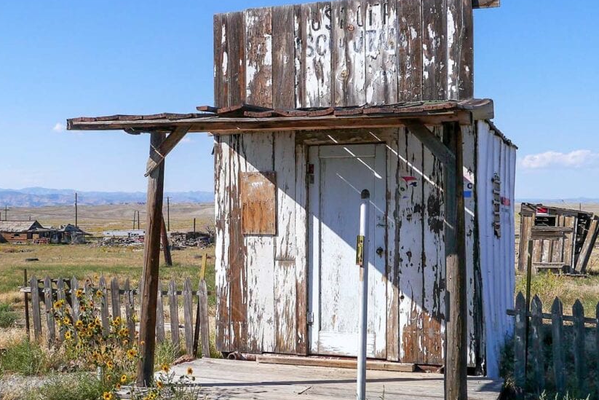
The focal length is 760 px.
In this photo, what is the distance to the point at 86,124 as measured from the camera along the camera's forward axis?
25.0 ft

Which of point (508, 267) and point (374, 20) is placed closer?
point (374, 20)

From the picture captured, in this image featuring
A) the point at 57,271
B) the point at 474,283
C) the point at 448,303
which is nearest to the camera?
the point at 448,303

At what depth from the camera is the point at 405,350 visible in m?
8.64

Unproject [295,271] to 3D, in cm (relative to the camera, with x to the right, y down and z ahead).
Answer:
(-4, 85, 911)

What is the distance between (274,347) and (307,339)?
45 cm

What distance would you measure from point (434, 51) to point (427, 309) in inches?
115

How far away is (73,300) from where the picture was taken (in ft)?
34.9

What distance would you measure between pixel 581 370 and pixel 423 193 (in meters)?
2.45

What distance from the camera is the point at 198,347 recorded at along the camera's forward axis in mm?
9984

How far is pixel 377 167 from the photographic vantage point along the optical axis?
881cm

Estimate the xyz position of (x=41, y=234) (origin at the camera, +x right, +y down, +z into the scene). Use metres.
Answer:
(-19.50, 2.65, 56.58)

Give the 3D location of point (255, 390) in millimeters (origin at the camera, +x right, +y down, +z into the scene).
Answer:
(-452, 1939, 7711)

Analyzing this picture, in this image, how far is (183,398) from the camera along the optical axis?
6.78 meters

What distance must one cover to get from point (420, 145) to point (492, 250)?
1.93 metres

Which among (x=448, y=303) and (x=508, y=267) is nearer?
(x=448, y=303)

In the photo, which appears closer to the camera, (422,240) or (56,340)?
(422,240)

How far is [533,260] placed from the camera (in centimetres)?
2394

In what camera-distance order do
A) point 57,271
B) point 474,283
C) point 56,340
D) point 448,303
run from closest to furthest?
point 448,303 → point 474,283 → point 56,340 → point 57,271

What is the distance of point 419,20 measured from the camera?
883 cm

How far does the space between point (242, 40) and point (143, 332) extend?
156 inches

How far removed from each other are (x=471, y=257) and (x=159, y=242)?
3.43 m

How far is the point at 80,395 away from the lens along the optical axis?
296 inches
